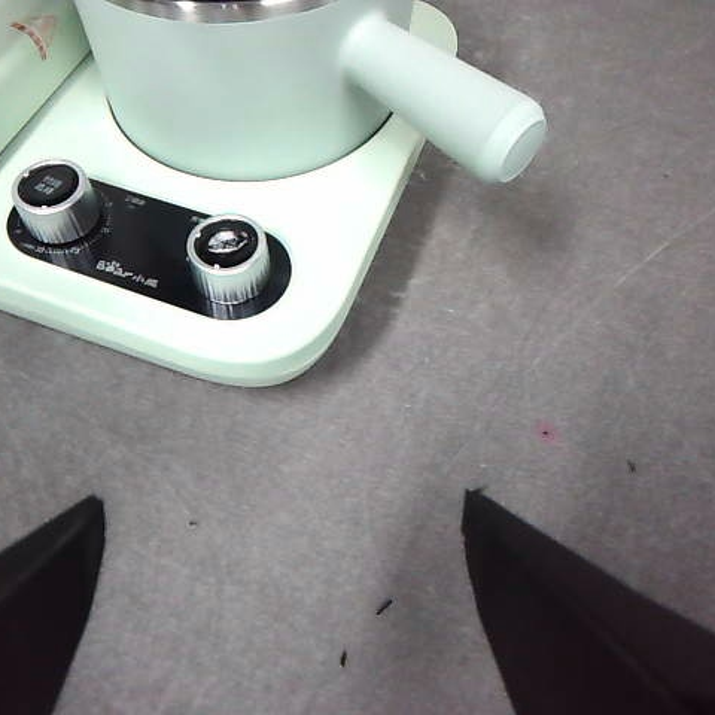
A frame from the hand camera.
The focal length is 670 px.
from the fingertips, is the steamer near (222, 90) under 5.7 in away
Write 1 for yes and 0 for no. 0
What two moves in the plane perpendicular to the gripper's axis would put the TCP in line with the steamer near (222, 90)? 0.9 in left / 2.9 in up
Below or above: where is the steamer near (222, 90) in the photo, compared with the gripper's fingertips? above
